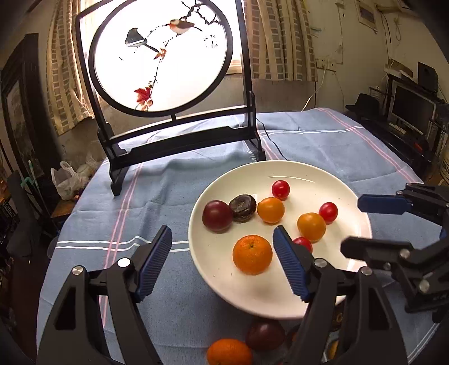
If y counts upward from the bottom of the image, does max(y of the dark plum, y of the round painted screen) equal the y of the dark plum? No.
If you slide a sheet of paper up over the printed photo from its bottom edge, which of the dark plum or the round painted screen gets hidden first? The dark plum.
If the box drawn around the brown wrinkled fruit at column 243, row 204 is expanded until it covers the round painted screen too, which vertical edge of the box stays where it was, the right or left one? Right.
Two claims: the brown wrinkled fruit at column 243, row 204 is to the left of the round painted screen, or the brown wrinkled fruit at column 243, row 204 is to the right of the round painted screen, from the camera's view. Which direction appears in the true claim: right or left? Right.
